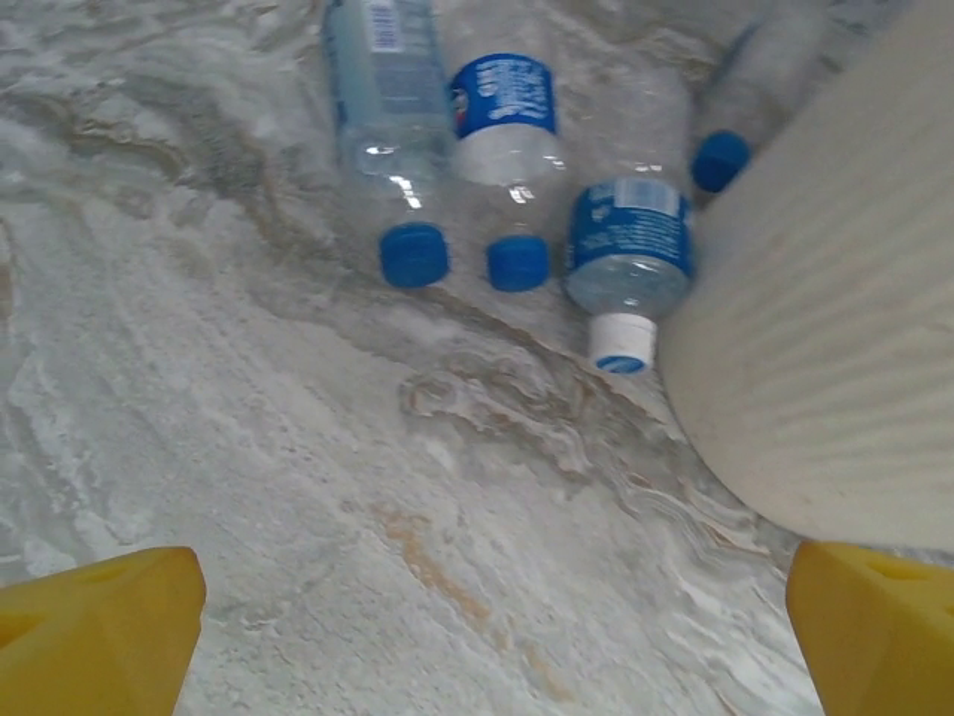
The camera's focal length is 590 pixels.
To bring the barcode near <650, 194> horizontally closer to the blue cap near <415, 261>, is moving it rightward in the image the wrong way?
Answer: yes
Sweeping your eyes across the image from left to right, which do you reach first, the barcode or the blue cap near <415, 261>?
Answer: the blue cap
